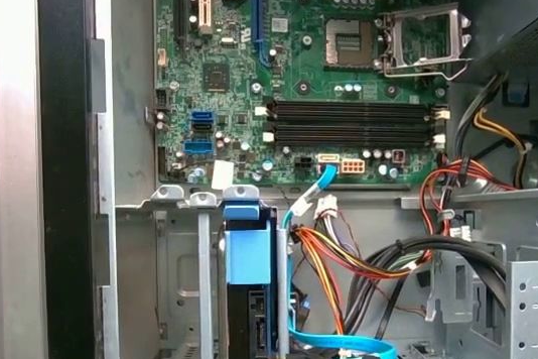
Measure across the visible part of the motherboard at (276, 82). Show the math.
Real size ≈ 24.9 cm
Opposite edges: (156, 82), (446, 82)
Size in the image = 446 - 156 = 290 px
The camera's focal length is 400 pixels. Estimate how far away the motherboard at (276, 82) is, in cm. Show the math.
Depth = focal length × real size / size in the image = 400 × 24.9 / 290 = 34.3 cm
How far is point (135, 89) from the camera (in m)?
0.285
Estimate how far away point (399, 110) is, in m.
0.343
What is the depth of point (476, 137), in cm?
36.5
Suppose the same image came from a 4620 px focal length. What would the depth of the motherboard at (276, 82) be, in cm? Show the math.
Depth = focal length × real size / size in the image = 4620 × 24.9 / 290 = 396.7 cm
